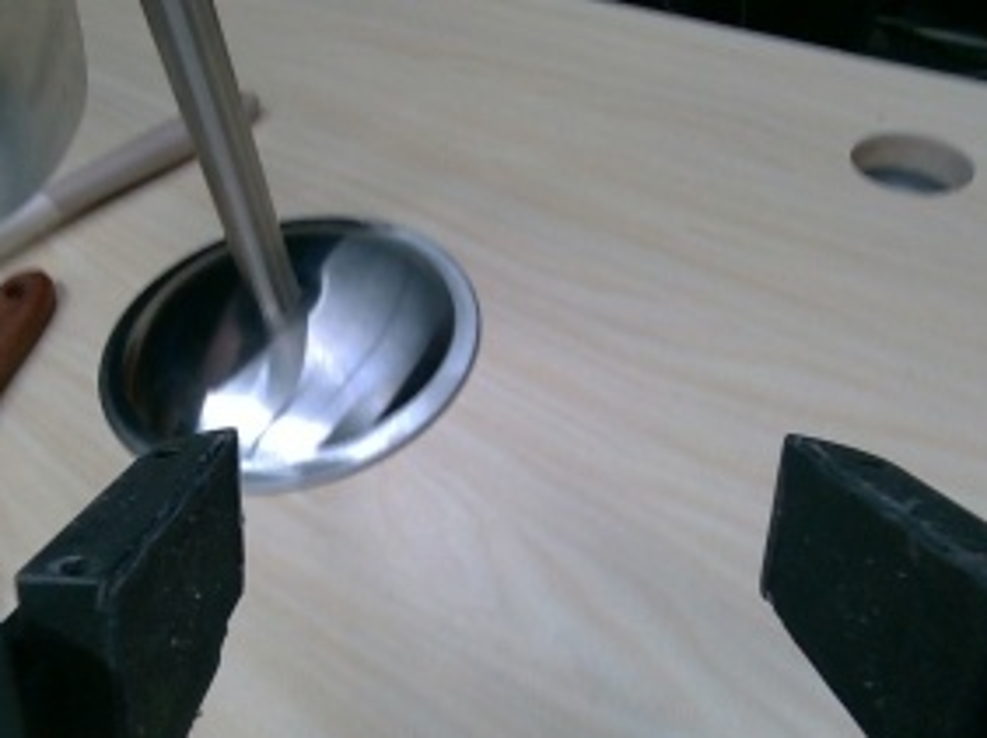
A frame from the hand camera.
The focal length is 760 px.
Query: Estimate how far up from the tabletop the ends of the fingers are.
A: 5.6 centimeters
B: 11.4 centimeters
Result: B: 11.4 centimeters
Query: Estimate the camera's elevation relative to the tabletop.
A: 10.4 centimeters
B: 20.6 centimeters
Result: B: 20.6 centimeters
